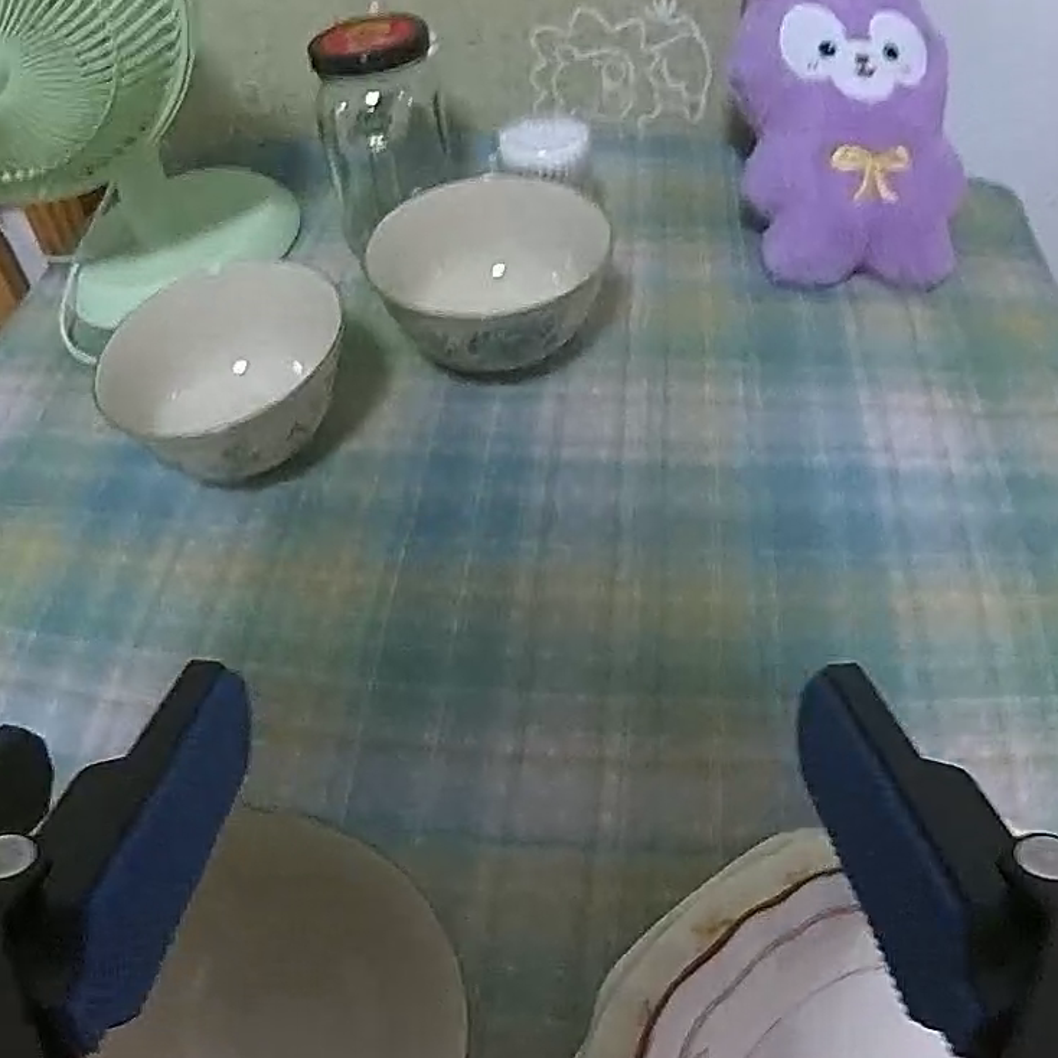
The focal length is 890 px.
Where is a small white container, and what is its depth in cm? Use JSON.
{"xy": [544, 149], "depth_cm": 48.9}
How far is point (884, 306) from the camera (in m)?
0.483
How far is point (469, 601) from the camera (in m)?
0.374
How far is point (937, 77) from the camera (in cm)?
45.7
